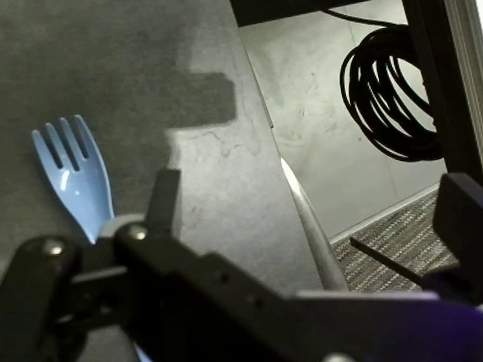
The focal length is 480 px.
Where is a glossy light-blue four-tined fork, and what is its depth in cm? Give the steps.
Location: (83, 187)
Endpoints: (54, 189), (104, 167)
Size in pixels = sqrt((104 - 54)^2 + (189 - 167)^2) = 55 px
Actual size ≈ 2.6 cm
Depth = focal length * actual size / size in pixels = 480 * 2.6 / 55 = 22.7 cm
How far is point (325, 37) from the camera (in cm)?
131.2
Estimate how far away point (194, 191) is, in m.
0.261
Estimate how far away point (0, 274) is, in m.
0.236
